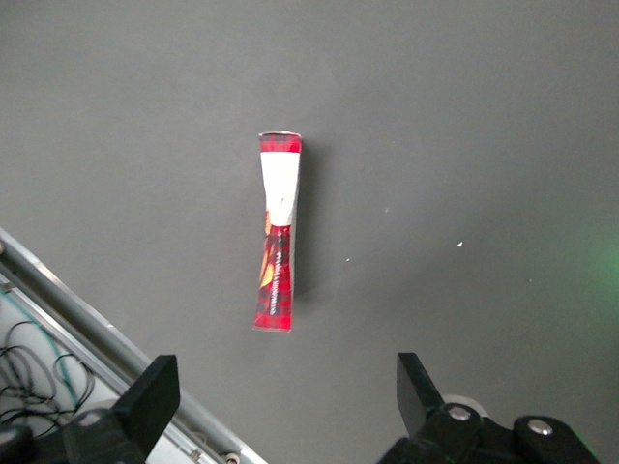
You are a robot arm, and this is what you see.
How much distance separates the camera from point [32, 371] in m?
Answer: 1.297m
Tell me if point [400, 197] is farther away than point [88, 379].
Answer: no
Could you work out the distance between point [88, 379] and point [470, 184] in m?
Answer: 1.406m
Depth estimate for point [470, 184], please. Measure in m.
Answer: 0.485m
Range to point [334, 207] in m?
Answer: 0.493m
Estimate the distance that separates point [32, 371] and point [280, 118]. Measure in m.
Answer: 1.391m
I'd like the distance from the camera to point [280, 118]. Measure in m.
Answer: 0.471m
